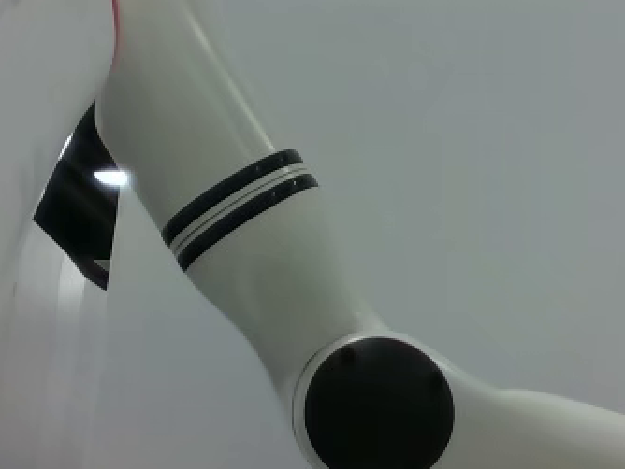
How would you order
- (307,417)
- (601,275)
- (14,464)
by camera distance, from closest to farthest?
(307,417) → (601,275) → (14,464)

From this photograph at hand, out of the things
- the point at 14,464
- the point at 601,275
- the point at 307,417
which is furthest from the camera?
the point at 14,464

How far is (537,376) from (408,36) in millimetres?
267

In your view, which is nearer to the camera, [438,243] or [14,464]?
[438,243]

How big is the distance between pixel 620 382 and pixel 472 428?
0.324 metres

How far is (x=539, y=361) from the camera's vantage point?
776 millimetres

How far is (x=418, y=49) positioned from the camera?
0.834 meters

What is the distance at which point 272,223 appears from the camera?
0.496m

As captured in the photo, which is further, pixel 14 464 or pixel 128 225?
pixel 14 464

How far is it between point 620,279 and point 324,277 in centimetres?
35.7

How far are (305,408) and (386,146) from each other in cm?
37.5

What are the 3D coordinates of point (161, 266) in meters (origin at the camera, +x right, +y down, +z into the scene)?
(-0.106, 0.022, 0.804)

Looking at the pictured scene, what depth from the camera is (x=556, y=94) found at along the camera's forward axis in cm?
82.1

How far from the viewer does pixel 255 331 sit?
50.4 cm

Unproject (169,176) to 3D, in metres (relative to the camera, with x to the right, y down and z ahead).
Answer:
(-0.064, -0.026, 0.509)

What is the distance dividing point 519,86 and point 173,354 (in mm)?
315

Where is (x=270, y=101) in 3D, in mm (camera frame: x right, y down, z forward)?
(-31, -98, 832)

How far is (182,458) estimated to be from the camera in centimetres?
77.4

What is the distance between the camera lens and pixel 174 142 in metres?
0.504

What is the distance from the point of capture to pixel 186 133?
1.651 ft

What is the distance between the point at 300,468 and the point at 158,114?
34.4 cm

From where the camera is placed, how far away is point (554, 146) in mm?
812
